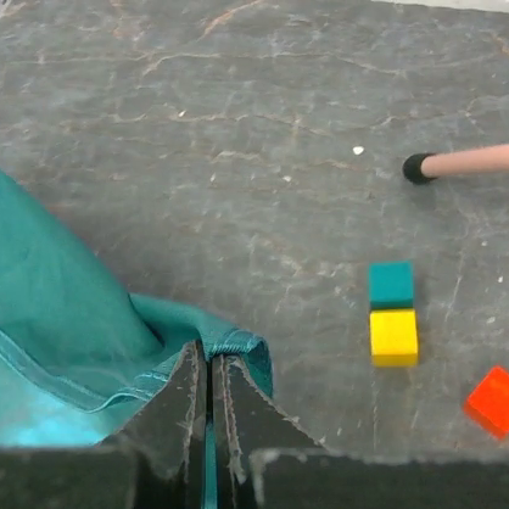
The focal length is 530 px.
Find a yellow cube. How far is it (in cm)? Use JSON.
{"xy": [393, 323], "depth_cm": 29.9}
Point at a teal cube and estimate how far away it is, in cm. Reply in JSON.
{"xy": [390, 277], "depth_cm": 31.1}
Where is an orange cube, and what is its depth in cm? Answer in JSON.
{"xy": [502, 401], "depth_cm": 26.6}
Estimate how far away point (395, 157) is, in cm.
37.3
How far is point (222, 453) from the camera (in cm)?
7.7
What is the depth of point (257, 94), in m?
0.436
